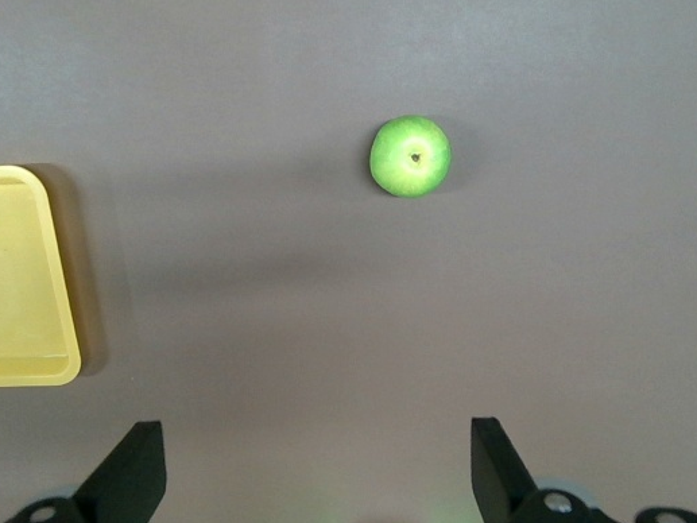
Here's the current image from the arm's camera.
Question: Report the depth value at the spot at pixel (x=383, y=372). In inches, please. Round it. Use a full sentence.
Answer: Measured from the camera, the spot at pixel (x=383, y=372) is 25 in away.

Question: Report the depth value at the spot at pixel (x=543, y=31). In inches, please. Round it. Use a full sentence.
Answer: Measured from the camera, the spot at pixel (x=543, y=31) is 20 in away.

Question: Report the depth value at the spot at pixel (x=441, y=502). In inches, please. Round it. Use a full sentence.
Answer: Measured from the camera, the spot at pixel (x=441, y=502) is 27 in away.

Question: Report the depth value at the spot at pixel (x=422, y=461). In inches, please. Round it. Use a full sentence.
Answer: Measured from the camera, the spot at pixel (x=422, y=461) is 26 in away.

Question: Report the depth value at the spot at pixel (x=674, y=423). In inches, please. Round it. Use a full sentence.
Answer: Measured from the camera, the spot at pixel (x=674, y=423) is 25 in away.

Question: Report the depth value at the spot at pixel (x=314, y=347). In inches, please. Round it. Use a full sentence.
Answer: Measured from the camera, the spot at pixel (x=314, y=347) is 25 in away.

